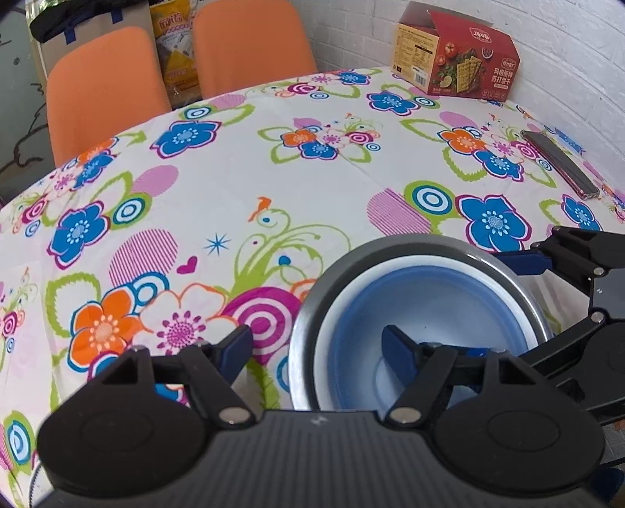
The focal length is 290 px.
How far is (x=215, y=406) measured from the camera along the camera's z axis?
6.1cm

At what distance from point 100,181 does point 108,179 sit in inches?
0.48

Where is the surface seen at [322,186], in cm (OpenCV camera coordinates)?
(0.0, -6.3, 24.8)

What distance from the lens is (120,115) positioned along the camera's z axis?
552 millimetres

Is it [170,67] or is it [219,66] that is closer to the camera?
[219,66]

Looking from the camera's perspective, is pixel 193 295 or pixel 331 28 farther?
pixel 331 28

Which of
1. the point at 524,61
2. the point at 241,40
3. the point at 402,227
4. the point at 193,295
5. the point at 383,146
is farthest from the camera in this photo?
the point at 241,40

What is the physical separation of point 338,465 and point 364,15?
100.5 cm

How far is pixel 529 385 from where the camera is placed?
0.213 feet

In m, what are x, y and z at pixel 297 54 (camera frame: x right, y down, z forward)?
(-0.079, -0.639, 0.742)

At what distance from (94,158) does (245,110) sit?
0.217 meters

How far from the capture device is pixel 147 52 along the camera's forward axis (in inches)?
19.51

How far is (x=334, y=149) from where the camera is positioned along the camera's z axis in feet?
0.933

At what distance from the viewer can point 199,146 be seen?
28.5cm

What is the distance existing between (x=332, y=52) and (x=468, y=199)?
0.936m

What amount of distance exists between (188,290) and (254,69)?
78.8 cm

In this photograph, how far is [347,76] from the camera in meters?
0.433

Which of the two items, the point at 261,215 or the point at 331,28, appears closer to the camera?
the point at 261,215

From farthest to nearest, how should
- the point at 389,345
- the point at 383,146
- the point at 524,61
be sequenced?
the point at 524,61, the point at 383,146, the point at 389,345

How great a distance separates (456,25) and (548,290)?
1.424ft

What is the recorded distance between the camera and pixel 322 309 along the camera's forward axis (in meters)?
0.122

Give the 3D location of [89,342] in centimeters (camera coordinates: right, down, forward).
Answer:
(-16.5, 5.9, 15.0)

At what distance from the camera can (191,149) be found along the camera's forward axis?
0.280 metres
